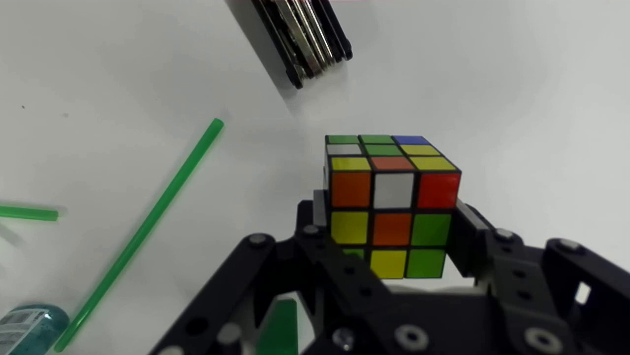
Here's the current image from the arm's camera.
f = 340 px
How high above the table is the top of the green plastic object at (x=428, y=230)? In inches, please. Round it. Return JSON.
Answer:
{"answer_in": 5}
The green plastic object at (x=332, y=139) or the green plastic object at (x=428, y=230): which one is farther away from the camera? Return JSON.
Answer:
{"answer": "green plastic object at (x=332, y=139)"}
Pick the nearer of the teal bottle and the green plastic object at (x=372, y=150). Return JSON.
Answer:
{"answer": "green plastic object"}
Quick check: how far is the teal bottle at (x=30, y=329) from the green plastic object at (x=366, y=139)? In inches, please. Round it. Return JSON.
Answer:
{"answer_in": 12}
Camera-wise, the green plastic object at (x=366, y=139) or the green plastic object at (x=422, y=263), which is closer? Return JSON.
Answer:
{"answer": "green plastic object at (x=422, y=263)"}
